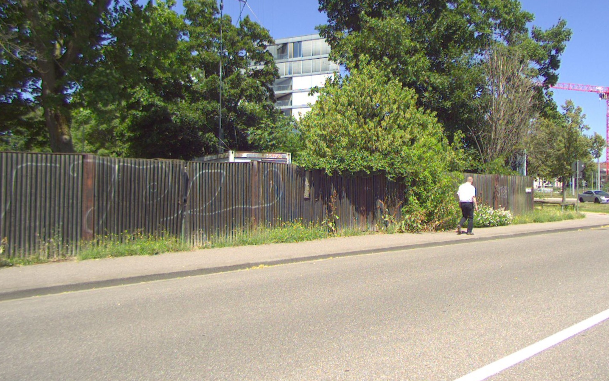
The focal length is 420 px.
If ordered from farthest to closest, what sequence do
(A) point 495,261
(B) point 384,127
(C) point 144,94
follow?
(C) point 144,94, (B) point 384,127, (A) point 495,261

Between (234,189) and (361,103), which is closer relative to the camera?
(234,189)

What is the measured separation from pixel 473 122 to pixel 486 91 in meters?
1.83

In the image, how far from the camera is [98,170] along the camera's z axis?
28.9 ft

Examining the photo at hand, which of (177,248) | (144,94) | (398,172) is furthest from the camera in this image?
(144,94)

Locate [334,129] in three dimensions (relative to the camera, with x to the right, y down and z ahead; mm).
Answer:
(1342, -2650, 18740)

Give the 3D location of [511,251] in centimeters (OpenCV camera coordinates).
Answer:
(488, 137, 989)

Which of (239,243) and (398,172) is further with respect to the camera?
(398,172)

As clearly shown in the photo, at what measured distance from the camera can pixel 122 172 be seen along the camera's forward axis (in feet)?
29.7

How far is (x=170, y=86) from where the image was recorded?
28.1 meters

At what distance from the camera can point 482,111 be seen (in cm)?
1988

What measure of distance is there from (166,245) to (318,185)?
481cm

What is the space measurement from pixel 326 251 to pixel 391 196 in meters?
5.70

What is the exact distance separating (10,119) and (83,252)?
48.0 ft

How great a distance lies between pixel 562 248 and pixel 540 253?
1.27 metres

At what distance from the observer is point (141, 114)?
26.6 meters

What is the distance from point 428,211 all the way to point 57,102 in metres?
13.9

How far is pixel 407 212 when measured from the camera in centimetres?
1343

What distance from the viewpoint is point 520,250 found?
33.0 feet

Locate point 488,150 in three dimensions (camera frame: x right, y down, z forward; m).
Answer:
(9.02, -1.89, 20.42)

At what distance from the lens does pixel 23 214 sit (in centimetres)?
811

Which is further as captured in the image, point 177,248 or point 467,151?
point 467,151

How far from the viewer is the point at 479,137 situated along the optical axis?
20.7 metres
